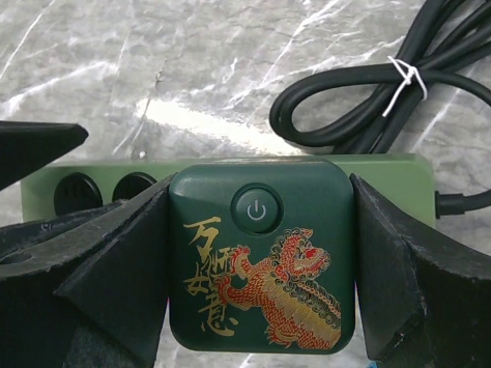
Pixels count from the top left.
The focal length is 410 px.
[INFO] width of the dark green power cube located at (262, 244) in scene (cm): 5.4
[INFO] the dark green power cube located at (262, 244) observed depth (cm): 11.7
